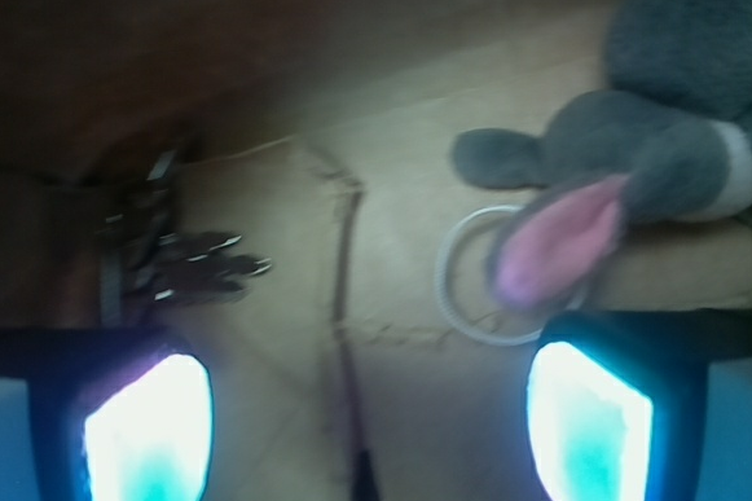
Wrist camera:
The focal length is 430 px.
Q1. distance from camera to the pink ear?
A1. about 7 cm

